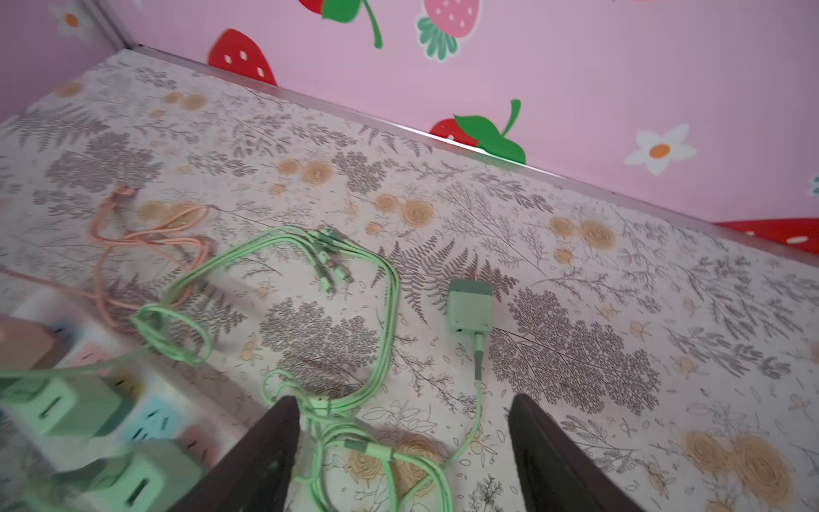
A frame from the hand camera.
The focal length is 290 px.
How far does the arm still need to advance before the fingertips are even with the loose green charger at (469, 310)?
Estimated 15.4 centimetres.
The loose green charger at (469, 310) is on the left or the right of the end effector?
Confirmed: right.
